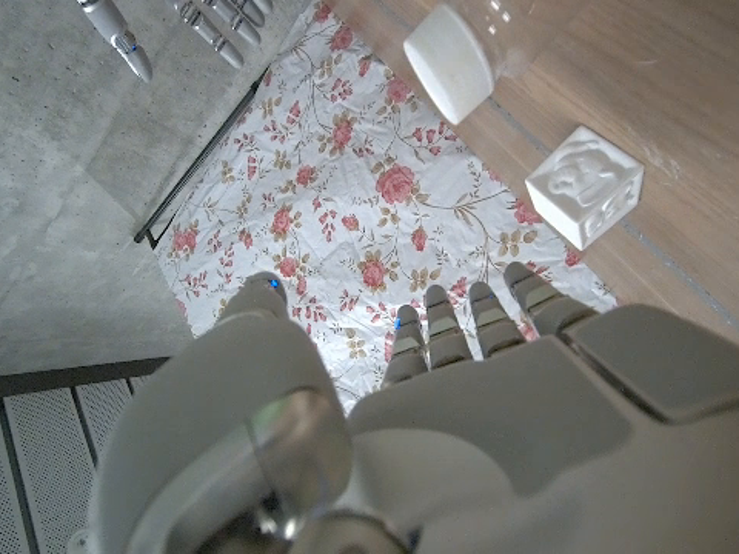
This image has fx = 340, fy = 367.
- Estimate the camera's range to the small white cube at 585,183. Tell me briefly.
- 235 mm or so.
- Would you say the white cap at 454,62 lies more than 90 mm from where the camera is? (Y/N)
- Y
- Can you measure the small white cube at 585,183 to the spot at 334,280? Tell me briefly.
- roughly 581 mm
- Which sits closer to the camera, the spot at 334,280 or the spot at 256,242, in this frame? Answer in a sentence.
- The spot at 334,280 sits closer.
- Farther one, the spot at 722,257 or the spot at 313,153? Answer in a sentence.
- The more distant is the spot at 313,153.
- Quick one: depth of the spot at 180,96? Answer in a sentence.
- The depth is 928 mm.
